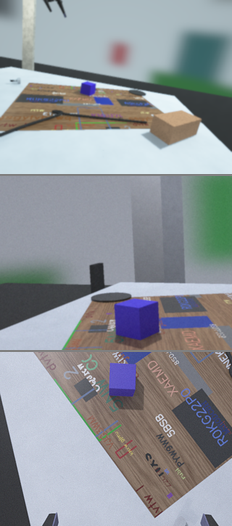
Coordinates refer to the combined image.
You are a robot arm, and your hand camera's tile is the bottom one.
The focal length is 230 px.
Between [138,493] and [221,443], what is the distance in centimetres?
17.5

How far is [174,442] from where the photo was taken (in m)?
0.415

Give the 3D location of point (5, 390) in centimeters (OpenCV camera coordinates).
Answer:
(-19.5, -8.5, 41.7)

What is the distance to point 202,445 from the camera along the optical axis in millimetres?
416

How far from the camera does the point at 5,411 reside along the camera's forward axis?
414 mm

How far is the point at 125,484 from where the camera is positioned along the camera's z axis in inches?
16.01

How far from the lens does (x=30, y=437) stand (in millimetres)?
410

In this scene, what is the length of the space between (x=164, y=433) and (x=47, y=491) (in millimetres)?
229

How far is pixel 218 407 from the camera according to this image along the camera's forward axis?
42.3cm

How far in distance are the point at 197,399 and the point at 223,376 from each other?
0.217 feet

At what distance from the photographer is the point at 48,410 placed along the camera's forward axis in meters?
0.415

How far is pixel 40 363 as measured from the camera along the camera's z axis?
423mm

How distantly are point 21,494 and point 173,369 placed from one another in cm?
98.7

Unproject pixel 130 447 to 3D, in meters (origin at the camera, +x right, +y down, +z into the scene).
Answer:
(0.026, 0.016, 0.412)
